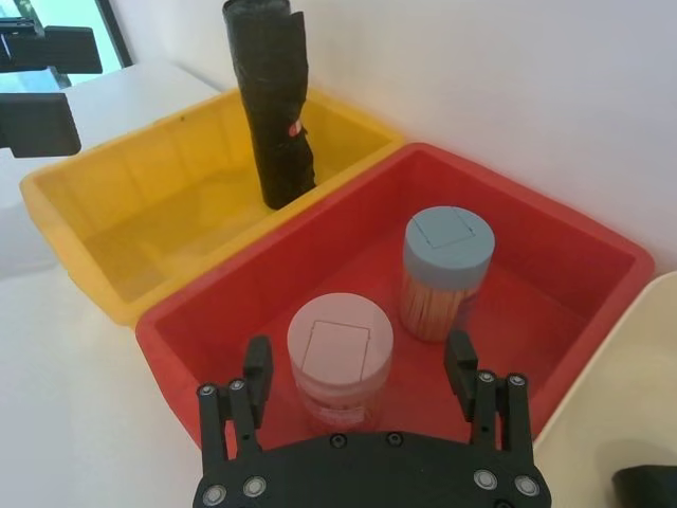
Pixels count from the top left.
camera range to the pink-lidded jar (centimeters) = 19
object width the pink-lidded jar (centimeters) = 5
the pink-lidded jar span (centimeters) = 7
the bag camera range (centimeters) = 29
